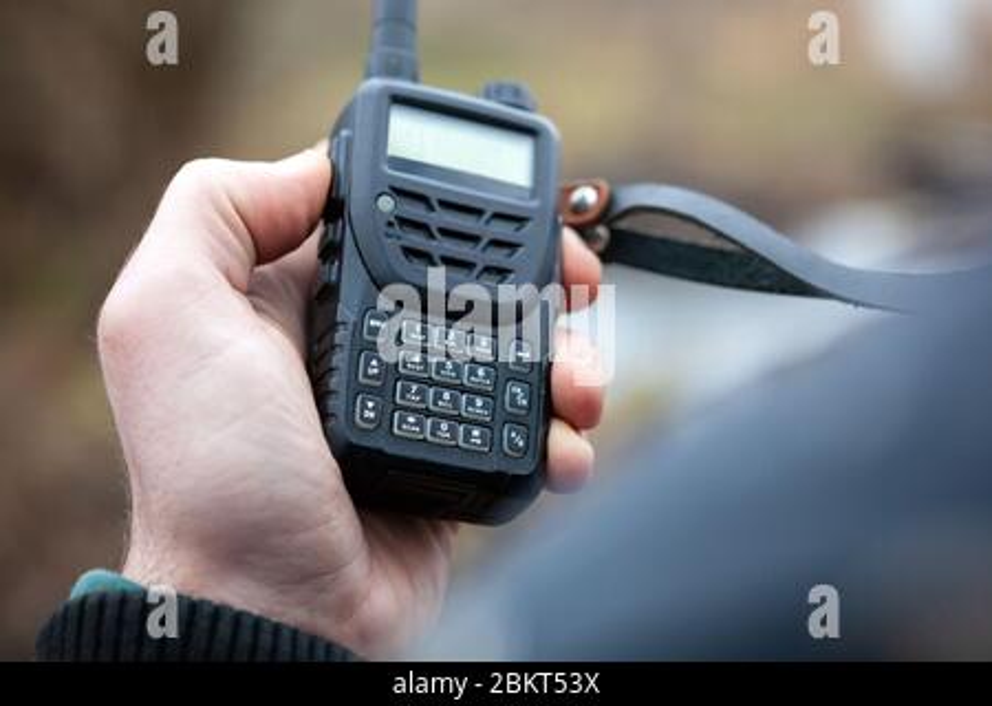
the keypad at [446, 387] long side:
46 millimetres
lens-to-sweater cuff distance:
571 millimetres
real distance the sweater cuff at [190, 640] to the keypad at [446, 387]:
99 millimetres
